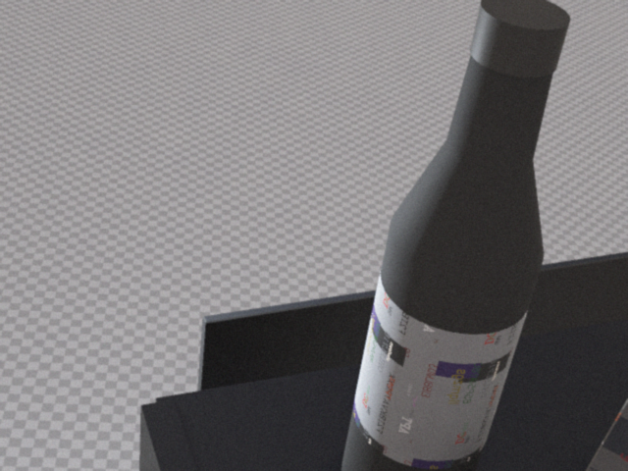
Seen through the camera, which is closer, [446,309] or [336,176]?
[446,309]

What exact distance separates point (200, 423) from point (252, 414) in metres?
0.03

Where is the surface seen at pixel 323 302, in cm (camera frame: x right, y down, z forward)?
(0.7, 5.4, 77.8)

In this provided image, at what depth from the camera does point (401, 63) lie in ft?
12.70

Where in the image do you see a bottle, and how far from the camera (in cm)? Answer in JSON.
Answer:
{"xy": [461, 259], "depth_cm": 35.0}

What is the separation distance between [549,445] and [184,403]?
181 millimetres

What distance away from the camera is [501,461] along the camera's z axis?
1.545 feet

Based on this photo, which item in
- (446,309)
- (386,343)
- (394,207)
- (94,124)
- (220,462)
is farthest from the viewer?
(94,124)

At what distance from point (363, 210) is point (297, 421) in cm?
251.0

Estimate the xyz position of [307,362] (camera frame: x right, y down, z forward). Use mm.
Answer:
(-5, 105, 811)

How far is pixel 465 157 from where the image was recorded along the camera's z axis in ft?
1.12

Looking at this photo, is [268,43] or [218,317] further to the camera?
[268,43]

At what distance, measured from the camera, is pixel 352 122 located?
342.5cm

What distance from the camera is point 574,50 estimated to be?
418.3 cm

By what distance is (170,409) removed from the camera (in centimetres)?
47.2

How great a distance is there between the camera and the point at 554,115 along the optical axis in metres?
3.66

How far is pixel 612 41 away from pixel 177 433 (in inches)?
165.55

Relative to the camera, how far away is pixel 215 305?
2528mm
